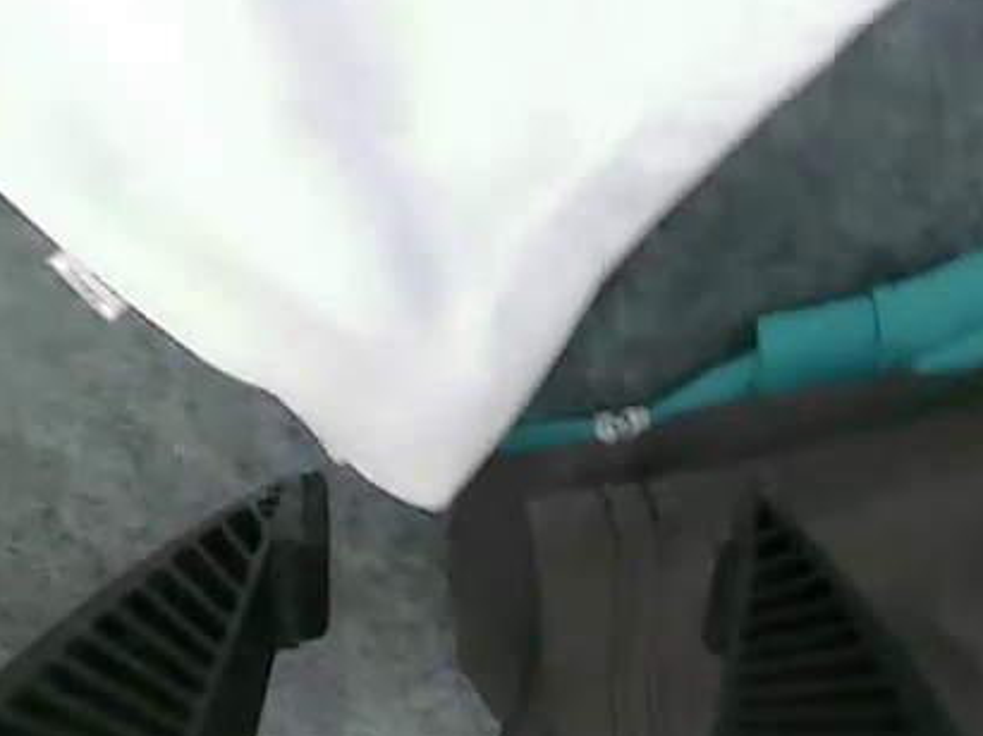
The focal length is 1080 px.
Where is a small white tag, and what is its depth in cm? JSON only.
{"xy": [92, 285], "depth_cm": 19.9}
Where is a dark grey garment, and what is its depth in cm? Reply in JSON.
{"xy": [855, 476], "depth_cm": 18.2}
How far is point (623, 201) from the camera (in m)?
0.193
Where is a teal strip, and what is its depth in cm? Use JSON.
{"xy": [950, 319], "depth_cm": 19.6}
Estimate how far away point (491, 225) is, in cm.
19.2
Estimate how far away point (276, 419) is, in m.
0.212
